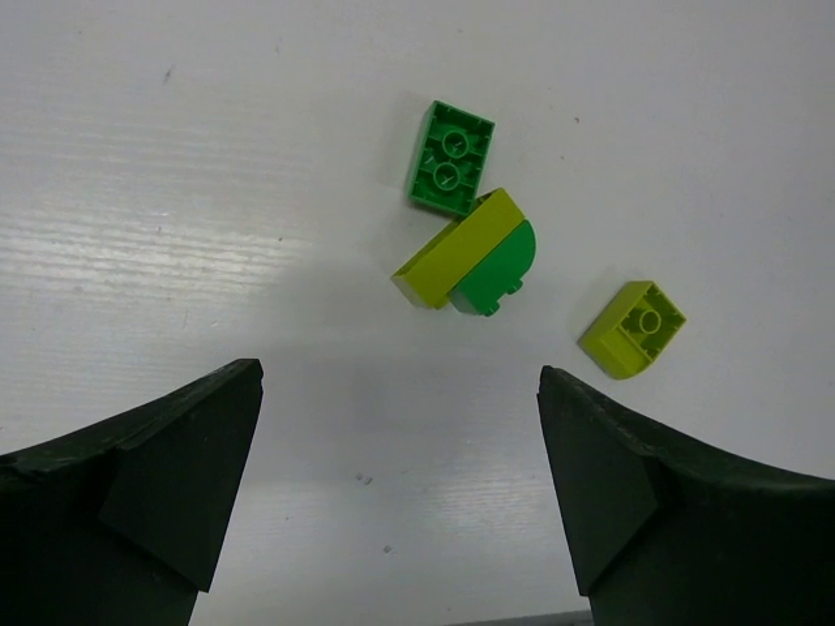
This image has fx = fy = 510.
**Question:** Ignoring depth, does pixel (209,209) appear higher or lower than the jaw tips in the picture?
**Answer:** Higher

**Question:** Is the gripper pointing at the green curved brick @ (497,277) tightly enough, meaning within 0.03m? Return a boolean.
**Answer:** False

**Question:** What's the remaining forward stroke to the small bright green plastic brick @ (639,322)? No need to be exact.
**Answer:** About 9cm

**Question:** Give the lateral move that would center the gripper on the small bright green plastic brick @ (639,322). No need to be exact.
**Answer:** 12cm to the right

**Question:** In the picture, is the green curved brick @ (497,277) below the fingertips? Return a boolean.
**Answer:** False

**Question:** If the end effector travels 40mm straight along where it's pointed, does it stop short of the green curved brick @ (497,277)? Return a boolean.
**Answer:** True

